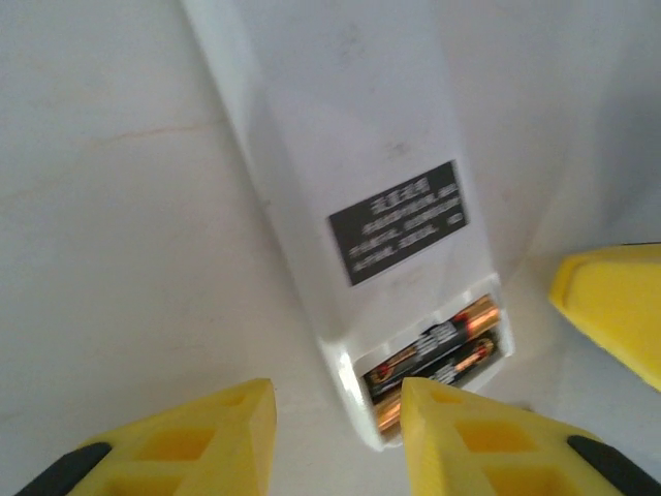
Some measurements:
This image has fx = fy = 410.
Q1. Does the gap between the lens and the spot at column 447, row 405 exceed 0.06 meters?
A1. Yep

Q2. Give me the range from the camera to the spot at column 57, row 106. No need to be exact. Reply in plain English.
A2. Maybe 0.08 meters.

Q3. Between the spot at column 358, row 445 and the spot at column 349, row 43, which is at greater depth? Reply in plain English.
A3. the spot at column 358, row 445

